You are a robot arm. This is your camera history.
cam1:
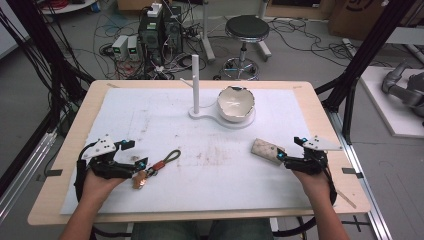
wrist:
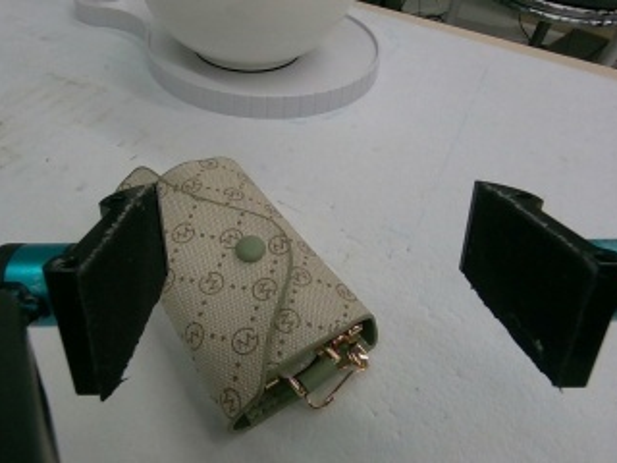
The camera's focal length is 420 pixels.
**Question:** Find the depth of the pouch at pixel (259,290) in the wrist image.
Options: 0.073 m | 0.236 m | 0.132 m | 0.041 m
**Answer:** 0.132 m

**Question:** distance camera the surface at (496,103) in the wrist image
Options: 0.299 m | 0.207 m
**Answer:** 0.299 m

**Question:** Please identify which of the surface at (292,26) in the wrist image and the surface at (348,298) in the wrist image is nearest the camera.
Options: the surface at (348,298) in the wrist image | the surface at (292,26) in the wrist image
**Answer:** the surface at (348,298) in the wrist image

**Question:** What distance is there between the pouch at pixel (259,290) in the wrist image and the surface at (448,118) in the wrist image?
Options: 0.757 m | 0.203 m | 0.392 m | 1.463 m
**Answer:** 0.203 m

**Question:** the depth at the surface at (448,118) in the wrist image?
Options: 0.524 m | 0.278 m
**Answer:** 0.278 m

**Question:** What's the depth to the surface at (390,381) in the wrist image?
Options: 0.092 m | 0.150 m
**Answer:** 0.150 m

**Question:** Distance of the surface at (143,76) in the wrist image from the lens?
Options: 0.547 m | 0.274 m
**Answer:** 0.274 m

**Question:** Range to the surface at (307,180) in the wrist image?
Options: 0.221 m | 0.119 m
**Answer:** 0.221 m

